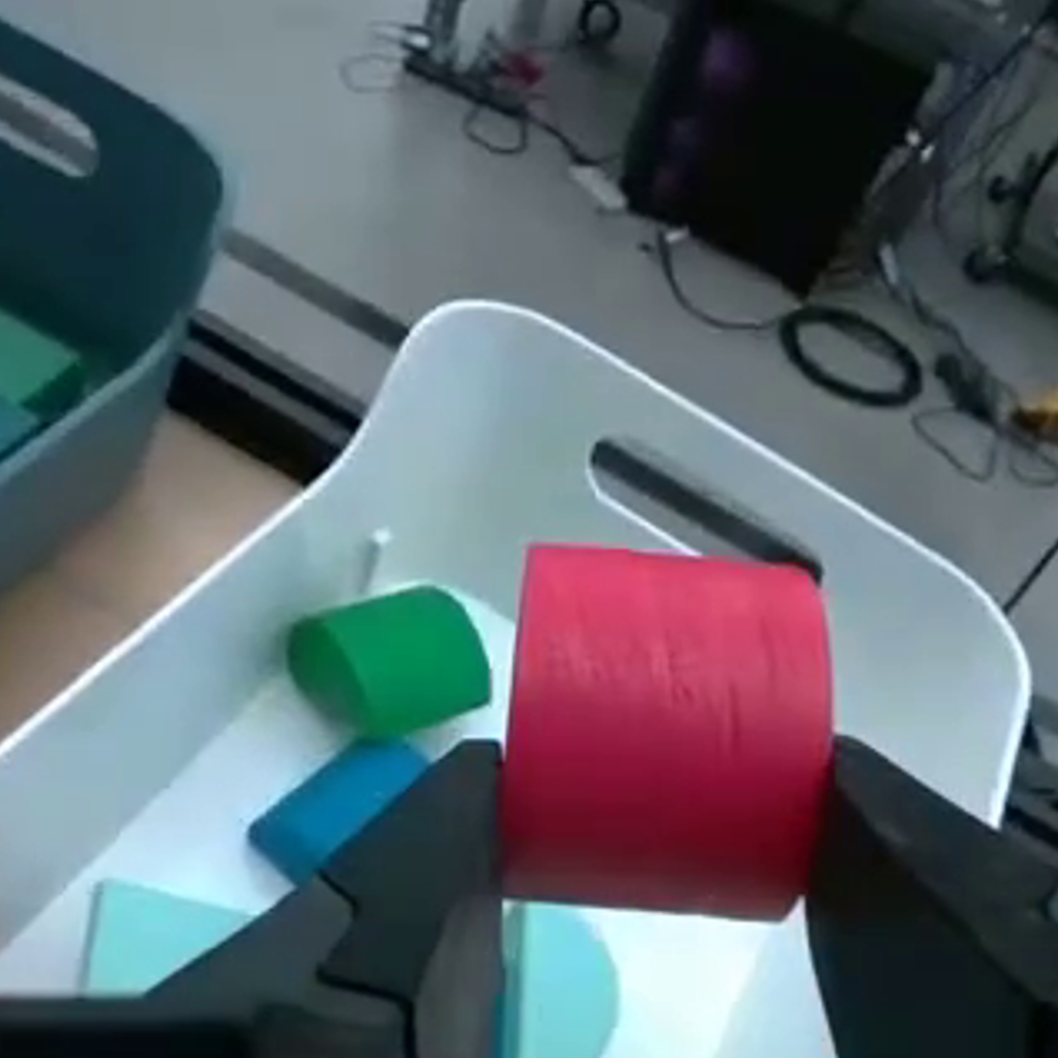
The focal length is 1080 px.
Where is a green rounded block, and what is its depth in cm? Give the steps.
Position in the image: (390, 667)
Edges: (299, 691), (482, 639)
Size in pixels = √((482 - 299)² + (691 - 639)²) = 190 px
Real size ≈ 4.1 cm
Distance = focal length · real size / size in pixels = 1080 · 4.1 / 190 = 23.3 cm
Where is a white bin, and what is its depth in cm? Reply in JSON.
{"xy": [124, 786], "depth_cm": 19.8}
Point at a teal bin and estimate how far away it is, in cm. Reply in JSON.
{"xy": [51, 194], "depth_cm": 25.5}
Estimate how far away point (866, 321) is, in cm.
224.1
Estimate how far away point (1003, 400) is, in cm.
219.8
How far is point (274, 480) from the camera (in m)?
0.281
